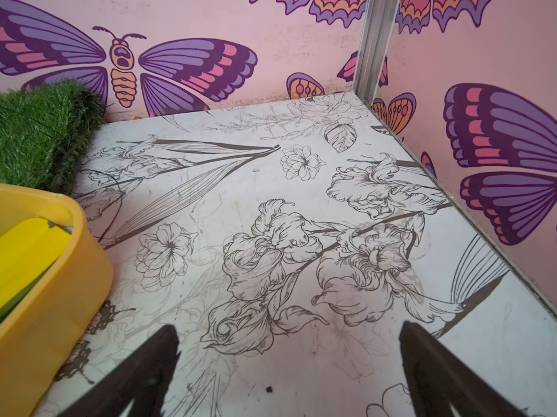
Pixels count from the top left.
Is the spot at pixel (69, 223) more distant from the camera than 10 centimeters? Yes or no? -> yes
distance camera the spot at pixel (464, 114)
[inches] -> 10.5 inches
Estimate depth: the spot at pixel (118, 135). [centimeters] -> 34.9 centimeters
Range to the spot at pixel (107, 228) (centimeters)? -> 24.4 centimeters
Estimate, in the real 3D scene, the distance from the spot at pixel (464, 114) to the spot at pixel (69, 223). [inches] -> 16.2 inches
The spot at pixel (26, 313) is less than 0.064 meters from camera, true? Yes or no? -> no
